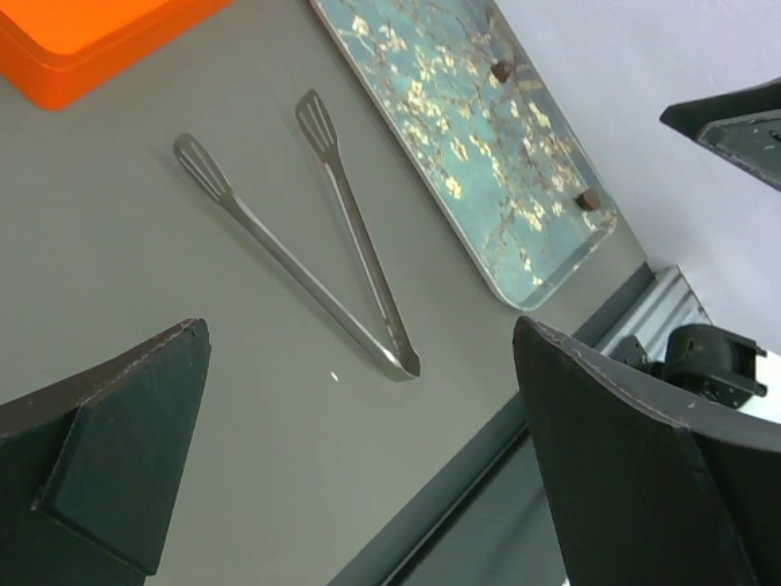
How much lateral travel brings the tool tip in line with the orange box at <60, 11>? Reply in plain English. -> Looks like 7.7 inches left.
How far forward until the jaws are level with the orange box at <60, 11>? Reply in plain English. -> Around 10.1 inches forward.
